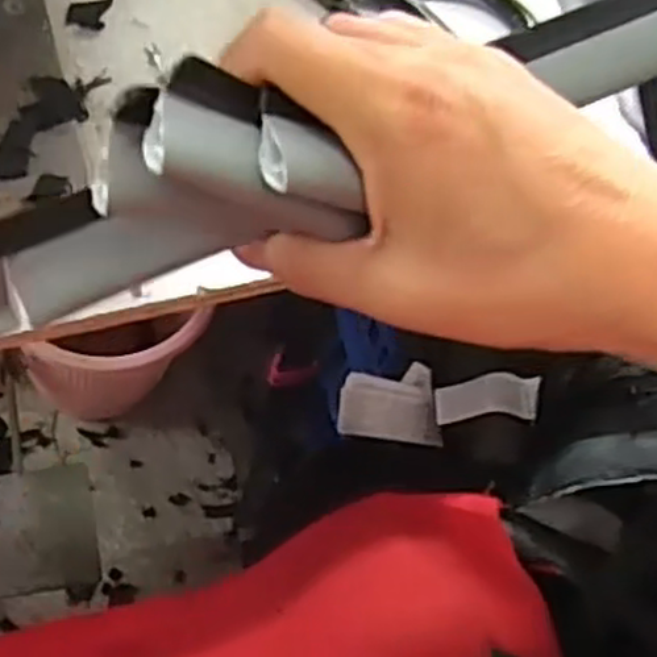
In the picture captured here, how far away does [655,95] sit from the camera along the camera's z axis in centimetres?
52.9

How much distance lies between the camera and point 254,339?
3.227ft

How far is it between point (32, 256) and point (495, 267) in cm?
12.8

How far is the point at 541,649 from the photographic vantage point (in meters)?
0.53

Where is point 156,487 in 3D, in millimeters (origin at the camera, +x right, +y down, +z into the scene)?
(-195, 177, 1026)

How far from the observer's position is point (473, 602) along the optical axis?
0.52 meters

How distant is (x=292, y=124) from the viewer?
0.25 meters

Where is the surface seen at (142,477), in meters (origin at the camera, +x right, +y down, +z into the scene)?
(-0.211, 0.166, 1.028)

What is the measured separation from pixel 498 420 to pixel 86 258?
39.6 centimetres

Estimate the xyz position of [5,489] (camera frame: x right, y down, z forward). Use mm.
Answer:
(-294, 146, 813)

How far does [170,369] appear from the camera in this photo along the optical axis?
1020 mm

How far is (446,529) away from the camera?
537 millimetres

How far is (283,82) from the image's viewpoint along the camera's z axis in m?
0.25

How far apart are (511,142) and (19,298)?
140 mm

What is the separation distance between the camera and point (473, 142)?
0.802ft
